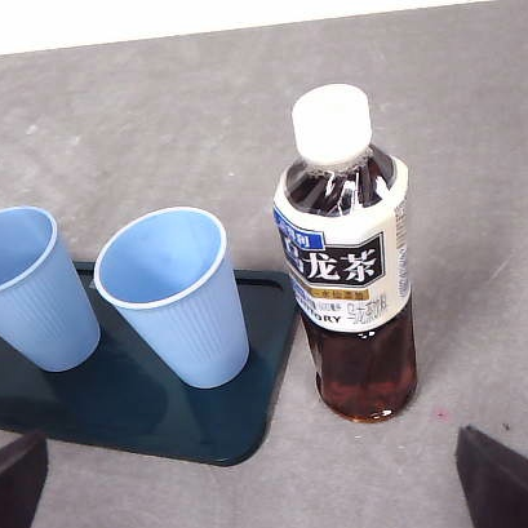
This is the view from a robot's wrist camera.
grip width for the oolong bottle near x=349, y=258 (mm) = 55
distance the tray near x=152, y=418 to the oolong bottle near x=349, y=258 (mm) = 209
